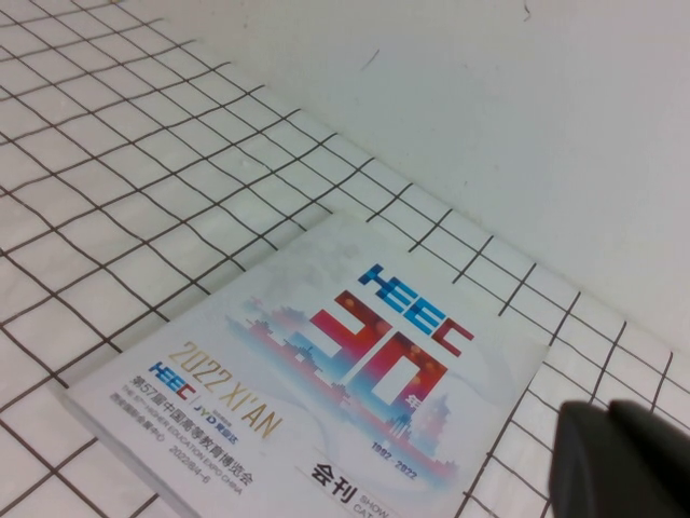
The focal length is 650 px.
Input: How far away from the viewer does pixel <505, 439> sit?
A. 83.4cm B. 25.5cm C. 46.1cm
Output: C
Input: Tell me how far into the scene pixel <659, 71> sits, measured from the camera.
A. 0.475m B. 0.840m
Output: A
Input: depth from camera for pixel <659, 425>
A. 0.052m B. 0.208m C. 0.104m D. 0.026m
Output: C
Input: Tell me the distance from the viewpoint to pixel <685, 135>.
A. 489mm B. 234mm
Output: A
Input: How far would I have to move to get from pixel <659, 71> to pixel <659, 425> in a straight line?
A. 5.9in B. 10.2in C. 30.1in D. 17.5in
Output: D
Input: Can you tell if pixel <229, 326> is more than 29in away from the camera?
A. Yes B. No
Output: B
